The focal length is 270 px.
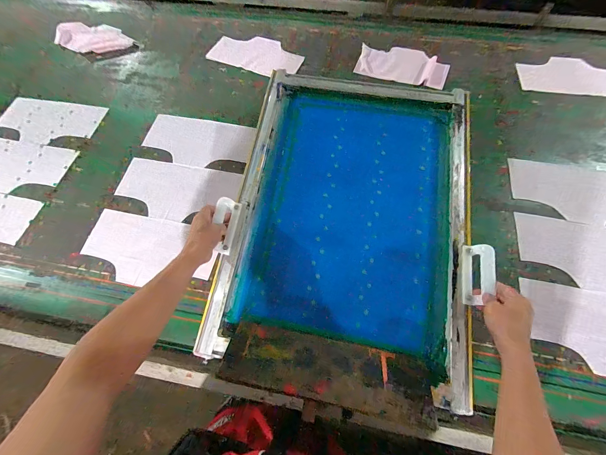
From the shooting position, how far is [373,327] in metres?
0.55

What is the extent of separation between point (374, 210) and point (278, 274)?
0.897ft

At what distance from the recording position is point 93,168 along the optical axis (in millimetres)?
781

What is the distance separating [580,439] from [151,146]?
1.19 meters

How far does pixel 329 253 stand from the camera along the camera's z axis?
61.5cm

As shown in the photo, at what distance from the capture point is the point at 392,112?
73.8cm

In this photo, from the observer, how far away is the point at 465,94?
0.71 metres

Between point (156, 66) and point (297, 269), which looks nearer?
point (297, 269)

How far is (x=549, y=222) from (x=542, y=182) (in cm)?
10.8

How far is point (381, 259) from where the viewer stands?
0.60 metres

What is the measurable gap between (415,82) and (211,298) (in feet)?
2.83

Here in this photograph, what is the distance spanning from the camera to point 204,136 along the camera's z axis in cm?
79.1

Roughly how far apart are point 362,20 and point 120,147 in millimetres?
972

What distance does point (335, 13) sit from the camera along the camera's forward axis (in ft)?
3.49

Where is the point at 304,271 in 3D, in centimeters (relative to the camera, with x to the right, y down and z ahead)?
(0.4, 9.9, 60.3)

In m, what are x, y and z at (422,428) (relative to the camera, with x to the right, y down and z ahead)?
(0.193, 0.323, 0.431)

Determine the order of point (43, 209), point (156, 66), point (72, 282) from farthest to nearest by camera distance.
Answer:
point (156, 66), point (43, 209), point (72, 282)

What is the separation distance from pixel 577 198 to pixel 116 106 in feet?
4.37

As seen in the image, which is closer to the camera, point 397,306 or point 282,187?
point 397,306

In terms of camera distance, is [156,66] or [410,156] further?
[156,66]

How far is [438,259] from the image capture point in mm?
586

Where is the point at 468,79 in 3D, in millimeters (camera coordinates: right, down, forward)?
(538, -482, 870)

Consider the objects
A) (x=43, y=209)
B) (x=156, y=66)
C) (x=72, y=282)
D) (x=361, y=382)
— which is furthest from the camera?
(x=156, y=66)
